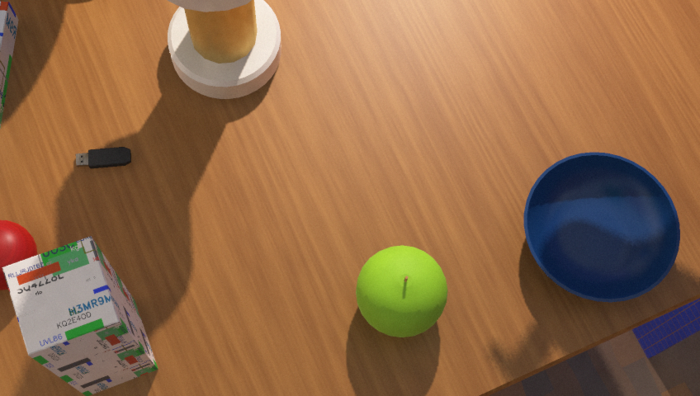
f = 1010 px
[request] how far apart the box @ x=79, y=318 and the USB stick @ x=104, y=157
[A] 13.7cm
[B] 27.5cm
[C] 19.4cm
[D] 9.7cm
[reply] B
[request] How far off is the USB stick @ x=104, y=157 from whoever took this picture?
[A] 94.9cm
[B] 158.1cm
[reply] A
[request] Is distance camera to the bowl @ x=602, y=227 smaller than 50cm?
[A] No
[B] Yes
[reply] A
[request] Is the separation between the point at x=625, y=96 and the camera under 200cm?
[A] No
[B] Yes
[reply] B
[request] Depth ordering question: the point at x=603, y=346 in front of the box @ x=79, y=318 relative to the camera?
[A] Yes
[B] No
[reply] B
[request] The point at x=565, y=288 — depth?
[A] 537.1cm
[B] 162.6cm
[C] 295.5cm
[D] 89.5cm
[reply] D
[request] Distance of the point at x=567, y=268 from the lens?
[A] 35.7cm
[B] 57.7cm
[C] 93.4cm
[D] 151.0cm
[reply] C
